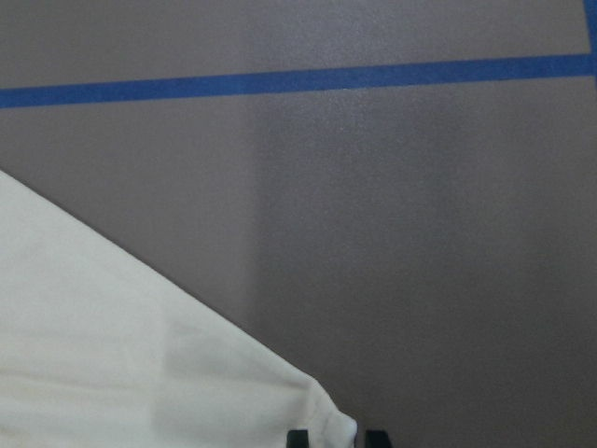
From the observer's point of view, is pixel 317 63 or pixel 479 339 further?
pixel 317 63

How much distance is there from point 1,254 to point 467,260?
0.196 meters

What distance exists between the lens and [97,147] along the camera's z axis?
0.194 meters

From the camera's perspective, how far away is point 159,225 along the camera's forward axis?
183mm

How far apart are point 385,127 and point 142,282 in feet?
0.393

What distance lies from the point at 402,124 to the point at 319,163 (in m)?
0.038

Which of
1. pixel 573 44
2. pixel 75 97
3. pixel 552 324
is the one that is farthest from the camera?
pixel 75 97

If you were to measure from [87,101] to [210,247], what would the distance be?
0.093 meters

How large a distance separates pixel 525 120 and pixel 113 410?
19.9cm

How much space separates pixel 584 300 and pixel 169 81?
0.632 ft

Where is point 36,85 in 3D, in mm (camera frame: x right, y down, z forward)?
(-125, -65, 204)

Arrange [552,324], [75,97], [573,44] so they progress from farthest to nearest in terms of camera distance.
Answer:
[75,97] → [573,44] → [552,324]

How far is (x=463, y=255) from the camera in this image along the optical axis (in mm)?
167

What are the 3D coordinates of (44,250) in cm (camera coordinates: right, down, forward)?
(-11.0, 1.2, 18.5)

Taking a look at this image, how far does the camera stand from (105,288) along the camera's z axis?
0.179 metres

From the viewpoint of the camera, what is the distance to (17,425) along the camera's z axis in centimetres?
16.9

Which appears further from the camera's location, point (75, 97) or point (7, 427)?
point (75, 97)

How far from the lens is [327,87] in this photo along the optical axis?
187mm

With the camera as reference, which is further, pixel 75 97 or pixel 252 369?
pixel 75 97

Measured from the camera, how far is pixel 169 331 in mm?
172

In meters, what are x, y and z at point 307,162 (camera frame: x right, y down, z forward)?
(0.003, -0.025, 0.182)

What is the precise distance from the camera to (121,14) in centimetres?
20.7

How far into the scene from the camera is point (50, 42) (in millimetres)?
208
